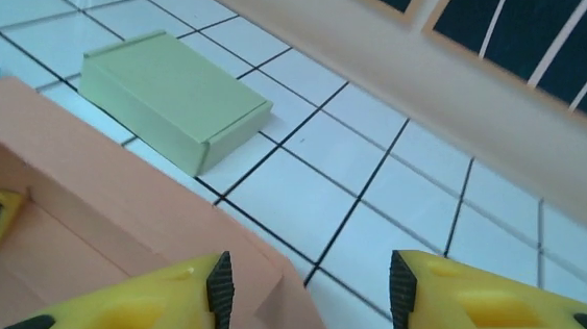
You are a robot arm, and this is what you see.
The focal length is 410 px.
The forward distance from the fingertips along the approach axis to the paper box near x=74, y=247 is 136 mm.
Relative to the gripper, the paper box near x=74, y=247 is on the left.
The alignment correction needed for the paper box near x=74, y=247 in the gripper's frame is 153 mm to the left and 122 mm down.
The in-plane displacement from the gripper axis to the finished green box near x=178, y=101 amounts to 115 mm to the left and 78 mm down.
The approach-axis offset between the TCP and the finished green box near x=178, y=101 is 275 mm.
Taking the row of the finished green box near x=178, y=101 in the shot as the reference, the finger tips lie below it.
